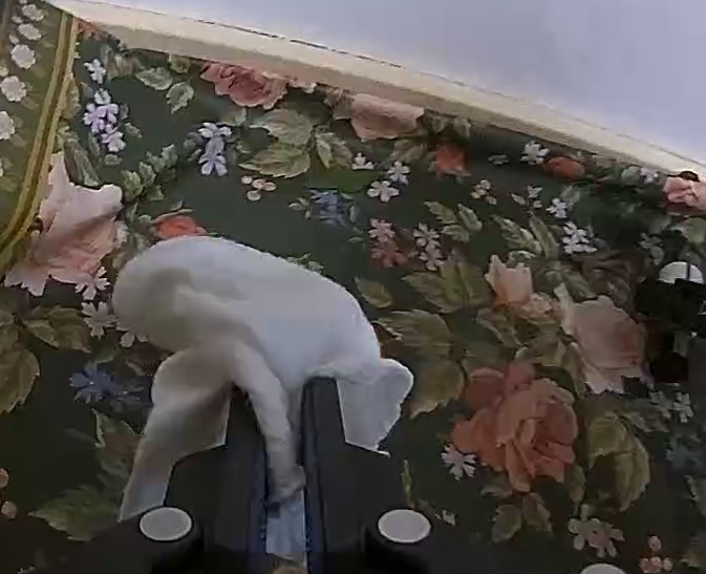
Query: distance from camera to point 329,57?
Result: roughly 0.300 m
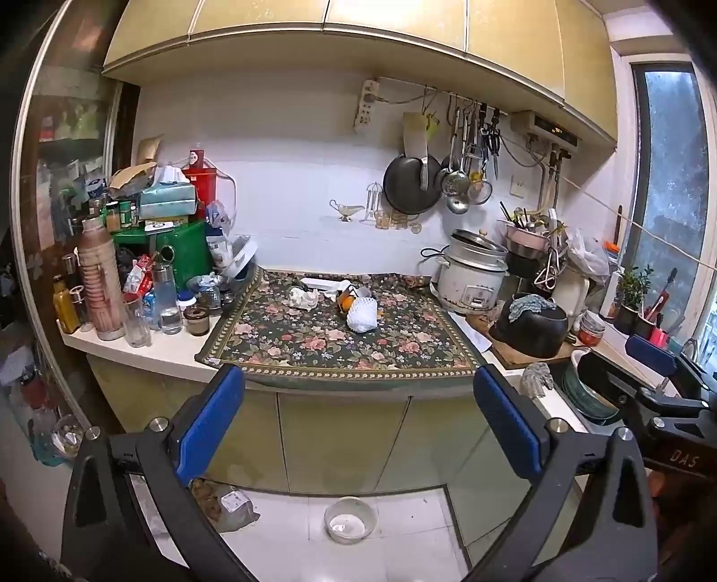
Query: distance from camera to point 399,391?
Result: roughly 0.609 m
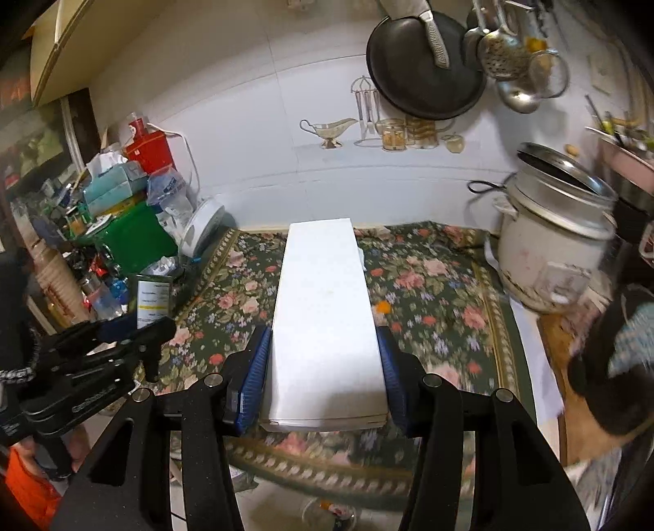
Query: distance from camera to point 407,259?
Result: roughly 0.558 m
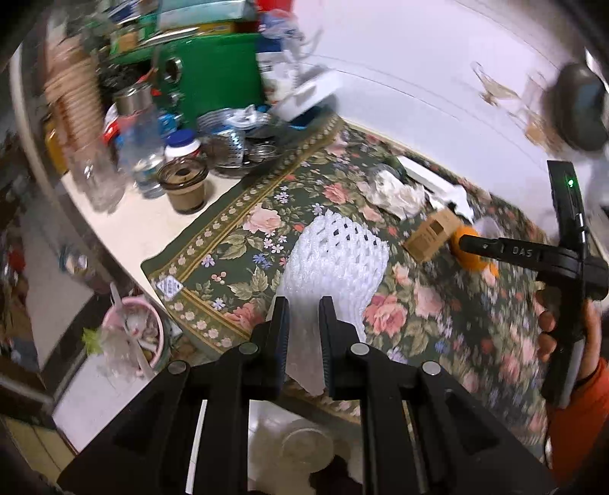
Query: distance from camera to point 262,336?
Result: roughly 0.085 m
